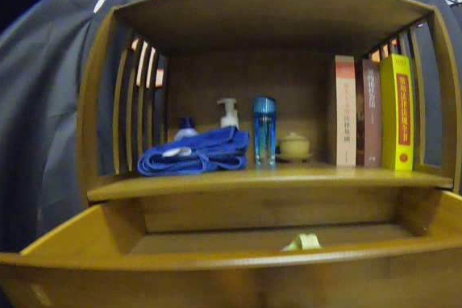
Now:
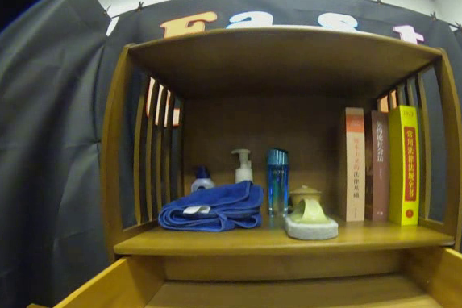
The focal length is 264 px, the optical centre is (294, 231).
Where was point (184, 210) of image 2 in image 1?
[163, 153]
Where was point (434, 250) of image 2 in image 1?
[431, 193]
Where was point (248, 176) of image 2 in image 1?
[234, 123]
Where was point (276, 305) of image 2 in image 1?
[262, 251]
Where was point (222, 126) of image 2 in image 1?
[207, 79]
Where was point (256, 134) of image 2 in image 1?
[243, 88]
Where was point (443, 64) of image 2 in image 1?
[435, 18]
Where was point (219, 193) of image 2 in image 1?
[202, 137]
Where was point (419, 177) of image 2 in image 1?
[413, 123]
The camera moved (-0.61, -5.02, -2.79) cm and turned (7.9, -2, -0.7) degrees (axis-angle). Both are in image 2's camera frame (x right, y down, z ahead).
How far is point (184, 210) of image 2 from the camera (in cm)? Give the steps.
Same point in image 1: (163, 153)
Lens distortion: too large to triangulate
Estimated depth ≈ 42.8 cm
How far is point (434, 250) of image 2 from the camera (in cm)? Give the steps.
Same point in image 1: (431, 193)
Lens distortion: too large to triangulate
Estimated depth ≈ 40.4 cm
